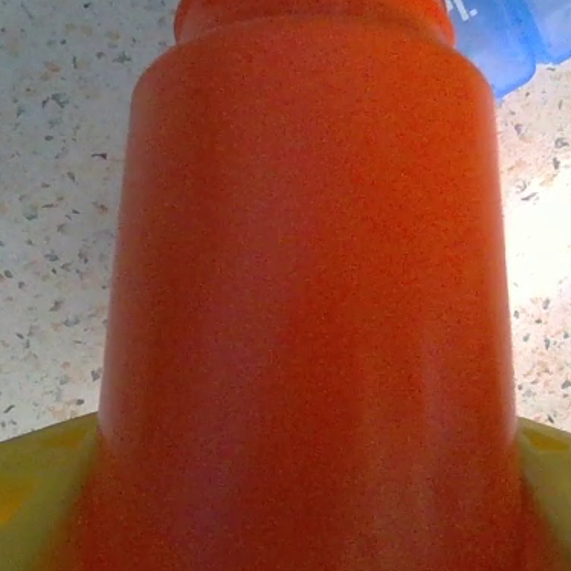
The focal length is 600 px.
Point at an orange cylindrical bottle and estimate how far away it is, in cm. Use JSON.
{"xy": [307, 417], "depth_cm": 5.6}
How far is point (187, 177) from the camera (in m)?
0.06
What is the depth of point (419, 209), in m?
0.06
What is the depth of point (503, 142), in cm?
14.7
